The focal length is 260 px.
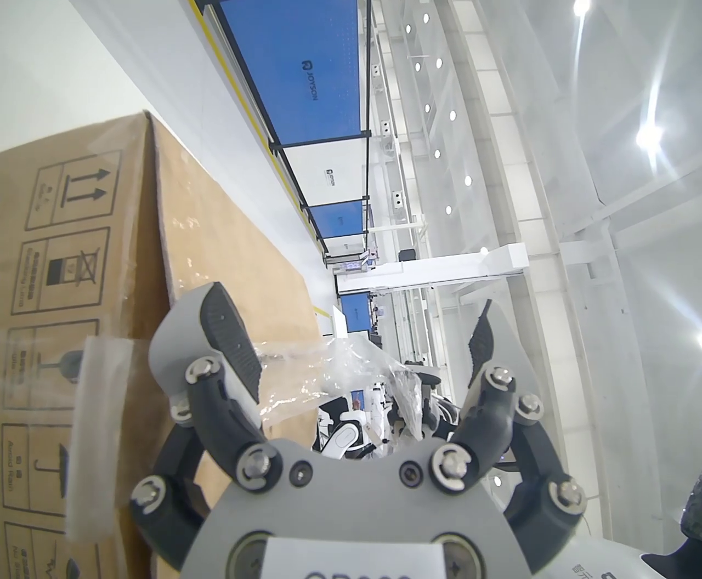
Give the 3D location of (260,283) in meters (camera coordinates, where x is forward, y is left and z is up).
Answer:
(0.223, 0.083, 0.006)

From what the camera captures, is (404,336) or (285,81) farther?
(404,336)

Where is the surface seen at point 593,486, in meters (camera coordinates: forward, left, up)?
(4.359, -4.329, -3.635)

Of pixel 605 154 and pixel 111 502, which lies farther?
pixel 605 154

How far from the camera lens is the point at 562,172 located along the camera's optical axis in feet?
14.47

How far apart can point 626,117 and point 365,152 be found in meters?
3.68

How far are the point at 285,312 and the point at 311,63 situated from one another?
262.4 centimetres

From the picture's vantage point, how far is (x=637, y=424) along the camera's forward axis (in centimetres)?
374.2

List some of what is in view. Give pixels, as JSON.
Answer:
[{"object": "crumpled tape", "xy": [355, 365]}]

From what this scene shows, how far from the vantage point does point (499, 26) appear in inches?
189.07

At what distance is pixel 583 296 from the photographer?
4507 mm

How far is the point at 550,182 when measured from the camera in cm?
470.1

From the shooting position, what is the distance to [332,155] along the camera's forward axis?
10.374 feet

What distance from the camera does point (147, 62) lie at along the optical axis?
1.11 m

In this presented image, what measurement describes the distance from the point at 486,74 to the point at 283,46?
5.17m

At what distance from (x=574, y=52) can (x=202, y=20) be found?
5214 millimetres

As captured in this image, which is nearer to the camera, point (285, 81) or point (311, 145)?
point (285, 81)

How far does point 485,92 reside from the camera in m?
5.08
